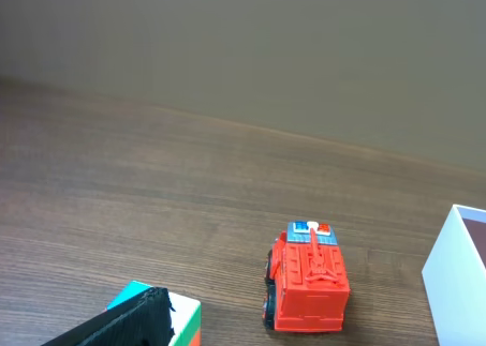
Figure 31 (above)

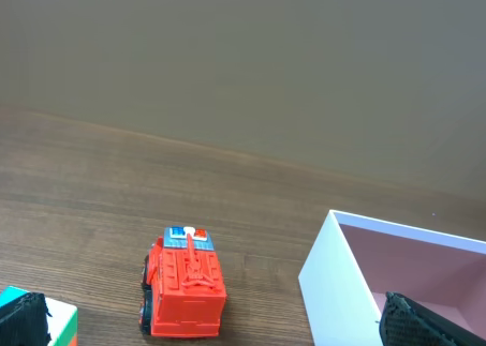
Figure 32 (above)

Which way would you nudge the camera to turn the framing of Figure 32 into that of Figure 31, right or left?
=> left
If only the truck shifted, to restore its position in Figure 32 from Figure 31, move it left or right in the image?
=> left
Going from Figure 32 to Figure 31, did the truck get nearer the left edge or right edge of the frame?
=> right edge
